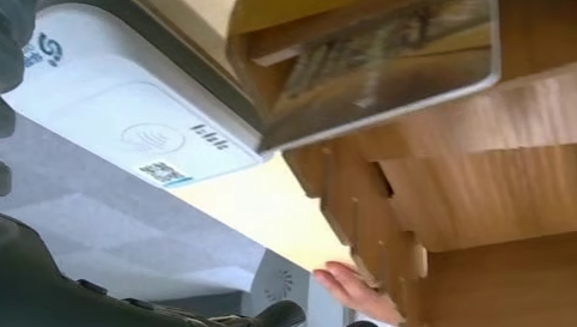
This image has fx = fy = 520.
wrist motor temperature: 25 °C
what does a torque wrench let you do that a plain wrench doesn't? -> It lets you tighten a fastener to a set torque.
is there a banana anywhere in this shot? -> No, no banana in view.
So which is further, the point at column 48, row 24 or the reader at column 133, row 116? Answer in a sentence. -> The reader at column 133, row 116 is further.
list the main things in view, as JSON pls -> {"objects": ["white device with a contactless symbol", "wooden shelf unit", "clear panel", "hand", "dark gripper parts", "grey floor"]}
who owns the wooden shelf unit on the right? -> I can't tell who owns it from a photo.
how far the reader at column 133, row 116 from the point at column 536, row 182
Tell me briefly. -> About 184 millimetres, straight-line.
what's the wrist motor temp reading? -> The wrist motor temperature reads 25 °C.
